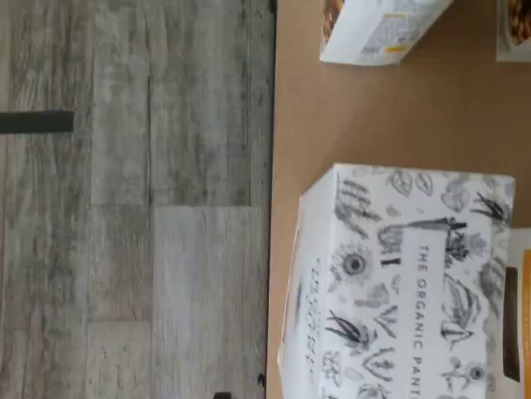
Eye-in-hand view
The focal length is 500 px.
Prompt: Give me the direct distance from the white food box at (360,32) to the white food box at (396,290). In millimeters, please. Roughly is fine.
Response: Around 186 mm.

